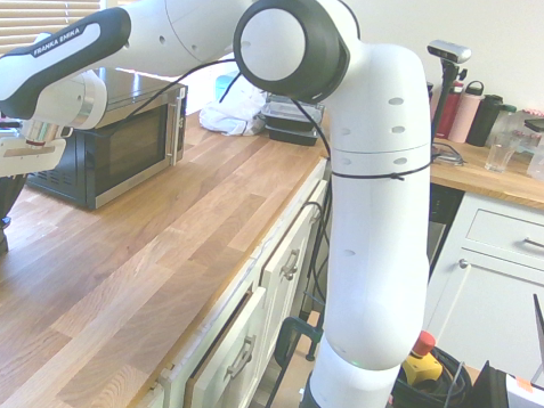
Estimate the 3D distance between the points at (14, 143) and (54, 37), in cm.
23.7
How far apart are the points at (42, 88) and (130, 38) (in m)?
0.152
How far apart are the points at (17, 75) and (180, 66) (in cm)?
22.8
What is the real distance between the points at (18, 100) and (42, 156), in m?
0.239
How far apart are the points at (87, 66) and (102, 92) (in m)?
0.139
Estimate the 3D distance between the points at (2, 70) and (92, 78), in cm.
14.1
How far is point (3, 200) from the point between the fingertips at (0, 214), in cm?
4.1
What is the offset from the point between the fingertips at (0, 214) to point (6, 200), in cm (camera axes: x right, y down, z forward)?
2.2, -2.8, -2.5
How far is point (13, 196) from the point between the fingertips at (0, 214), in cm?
4.6
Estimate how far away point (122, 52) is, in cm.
56.7
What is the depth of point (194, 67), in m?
0.594
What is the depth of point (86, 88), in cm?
70.0
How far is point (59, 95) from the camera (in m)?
0.664
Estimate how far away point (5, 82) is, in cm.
62.5
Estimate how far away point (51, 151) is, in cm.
87.6
